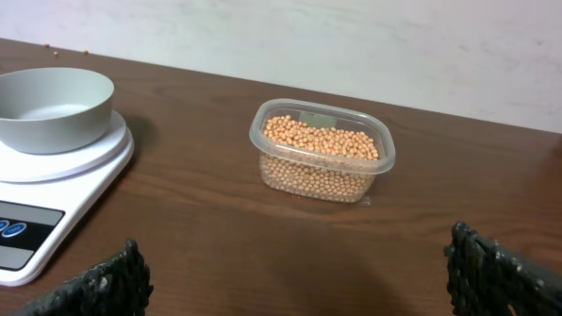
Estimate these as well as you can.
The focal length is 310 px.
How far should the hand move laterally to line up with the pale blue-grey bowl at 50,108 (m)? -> Close to 0.275 m to the left.
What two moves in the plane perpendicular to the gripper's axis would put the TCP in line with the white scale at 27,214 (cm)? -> Shift 22.3 cm to the left and 8.1 cm down.
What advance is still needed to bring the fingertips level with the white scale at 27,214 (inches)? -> Approx. 5.5 in.
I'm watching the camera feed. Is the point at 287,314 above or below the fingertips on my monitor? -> In the photo, the point at 287,314 is below the fingertips.
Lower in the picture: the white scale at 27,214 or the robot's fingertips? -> The robot's fingertips are lower in the picture.
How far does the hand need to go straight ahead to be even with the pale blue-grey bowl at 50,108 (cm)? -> Around 26.5 cm to go.
